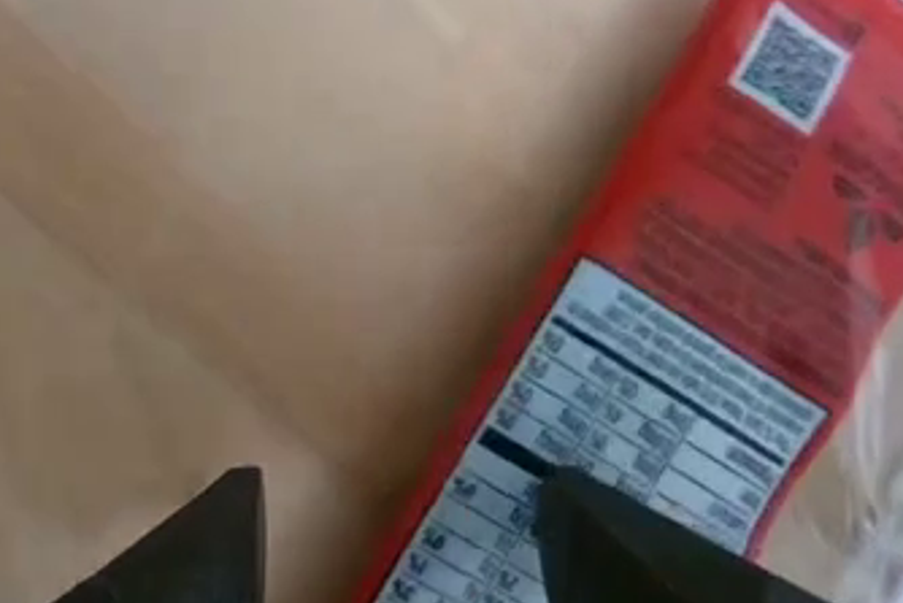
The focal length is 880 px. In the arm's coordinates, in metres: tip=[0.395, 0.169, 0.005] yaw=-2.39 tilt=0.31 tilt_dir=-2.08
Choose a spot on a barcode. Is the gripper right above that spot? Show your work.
Barcode: at (788, 74)
Where the gripper would land: (412, 498)
Offset right in the image ≈ 0.046 m
Offset up in the image ≈ 0.050 m
Image right, in the arm's axes = (cos(yaw), sin(yaw)) = (cos(-2.39), sin(-2.39)) = (-0.731, -0.683)
Image up, in the arm's axes = (-sin(yaw), cos(yaw)) = (0.683, -0.731)
Move = offset right × image right + offset up × image up = 0.046 × (-0.731, -0.683) + 0.050 × (0.683, -0.731) = (0.001, -0.068) m
New position = tip + move = (0.395, 0.169) + (0.001, -0.068) = (0.396, 0.101) m
Length of the move = √(0.001² + (-0.068)²) = 0.068 m
Lined up (within 0.02 m)? 0.068 ≥ 0.02, so no
